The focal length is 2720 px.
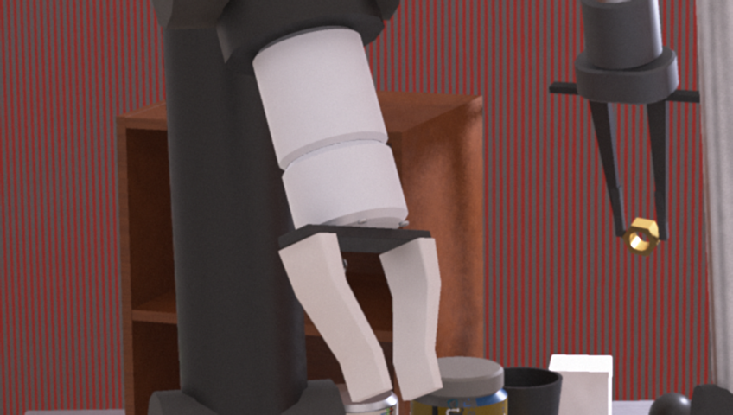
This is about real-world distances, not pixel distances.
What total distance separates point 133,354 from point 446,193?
26.7 cm

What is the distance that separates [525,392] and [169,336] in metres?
0.28

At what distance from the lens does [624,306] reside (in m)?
4.80

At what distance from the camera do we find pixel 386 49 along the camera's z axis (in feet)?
15.85

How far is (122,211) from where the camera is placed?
6.695ft

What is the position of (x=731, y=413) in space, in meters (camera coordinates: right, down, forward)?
(0.239, 0.135, 1.782)

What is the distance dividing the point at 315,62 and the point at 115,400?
381.8 centimetres

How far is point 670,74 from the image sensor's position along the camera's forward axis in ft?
6.85

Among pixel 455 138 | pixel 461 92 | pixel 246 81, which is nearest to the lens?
pixel 246 81

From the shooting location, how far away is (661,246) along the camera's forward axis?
187.24 inches

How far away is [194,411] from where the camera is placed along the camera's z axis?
5.713 ft

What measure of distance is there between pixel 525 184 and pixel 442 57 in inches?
10.52

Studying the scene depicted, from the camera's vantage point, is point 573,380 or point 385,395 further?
point 573,380

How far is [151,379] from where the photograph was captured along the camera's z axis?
2094mm

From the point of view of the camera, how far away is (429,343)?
135.7 cm

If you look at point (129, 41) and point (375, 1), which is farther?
point (129, 41)

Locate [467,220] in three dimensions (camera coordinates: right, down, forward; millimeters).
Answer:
(77, 10, 2087)
